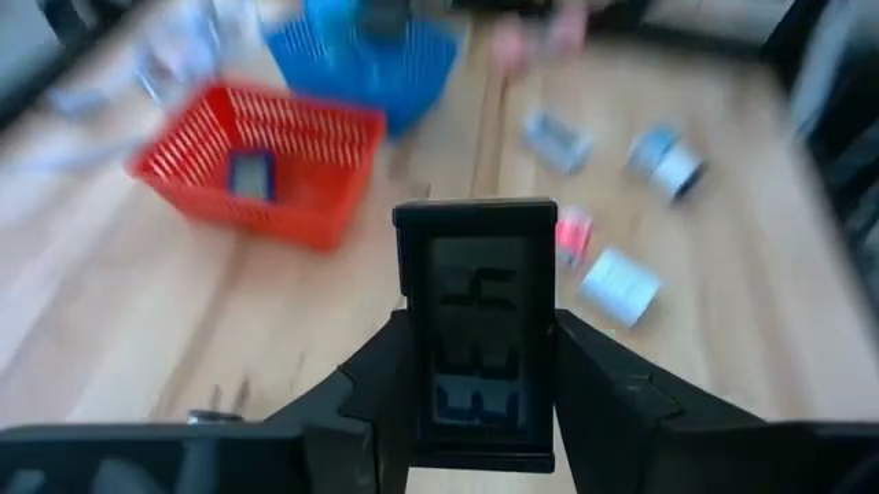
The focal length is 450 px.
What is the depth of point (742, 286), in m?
0.36
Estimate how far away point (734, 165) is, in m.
0.44
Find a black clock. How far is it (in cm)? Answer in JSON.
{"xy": [474, 246], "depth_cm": 9.1}
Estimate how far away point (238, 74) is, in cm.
44.0
